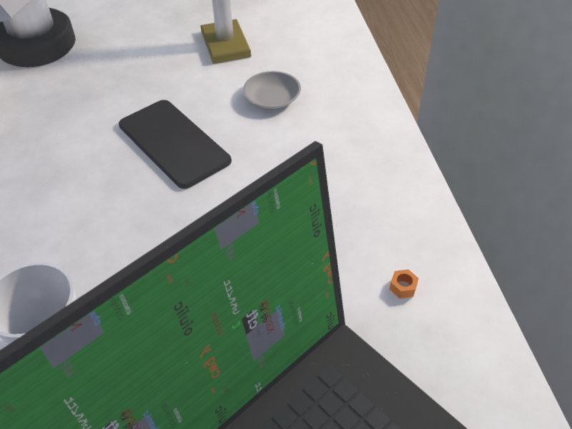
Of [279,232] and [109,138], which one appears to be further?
[109,138]

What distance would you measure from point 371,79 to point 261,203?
49.2 centimetres

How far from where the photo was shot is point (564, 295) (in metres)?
1.181

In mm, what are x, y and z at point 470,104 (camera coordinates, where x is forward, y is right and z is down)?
(1460, 433, -257)

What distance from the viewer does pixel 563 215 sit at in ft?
3.745

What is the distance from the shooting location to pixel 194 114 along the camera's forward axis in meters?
0.837

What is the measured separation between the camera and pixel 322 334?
0.585m

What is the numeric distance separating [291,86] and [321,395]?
17.98 inches

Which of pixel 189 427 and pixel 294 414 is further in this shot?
pixel 294 414

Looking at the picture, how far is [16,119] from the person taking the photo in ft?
2.750

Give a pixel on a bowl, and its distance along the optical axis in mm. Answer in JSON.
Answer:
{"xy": [272, 89], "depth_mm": 864}

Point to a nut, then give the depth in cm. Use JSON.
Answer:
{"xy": [406, 278], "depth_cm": 64.7}

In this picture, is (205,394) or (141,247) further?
(141,247)

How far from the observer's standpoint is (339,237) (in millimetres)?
693

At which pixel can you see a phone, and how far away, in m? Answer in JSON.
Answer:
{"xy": [175, 144], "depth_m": 0.787}

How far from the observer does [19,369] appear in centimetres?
36.4

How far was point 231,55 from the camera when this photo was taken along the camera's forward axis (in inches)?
35.76

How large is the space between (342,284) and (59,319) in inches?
13.44

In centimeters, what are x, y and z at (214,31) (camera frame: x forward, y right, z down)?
(94.4, -10.9, -27.8)

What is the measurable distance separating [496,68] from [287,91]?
64.3cm
